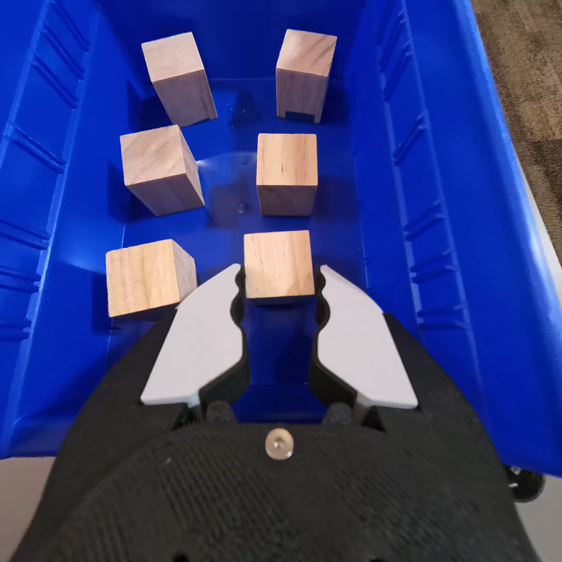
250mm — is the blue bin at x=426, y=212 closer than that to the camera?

yes

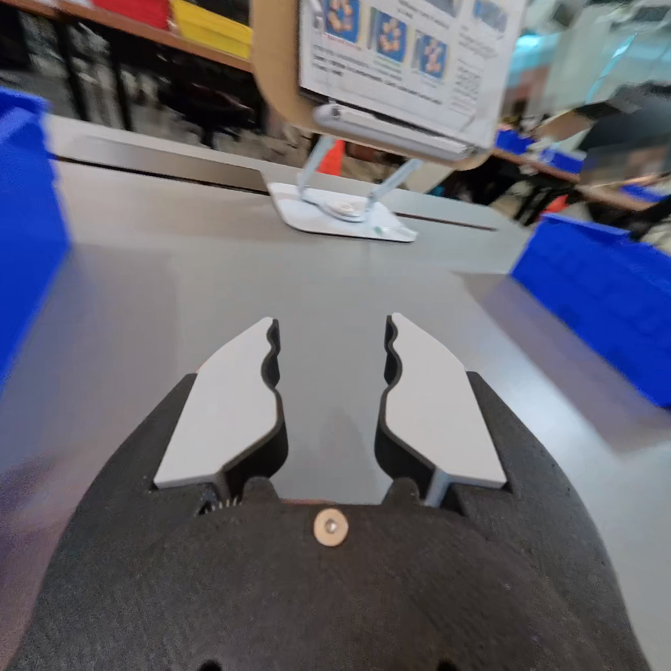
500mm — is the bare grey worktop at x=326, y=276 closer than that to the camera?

yes

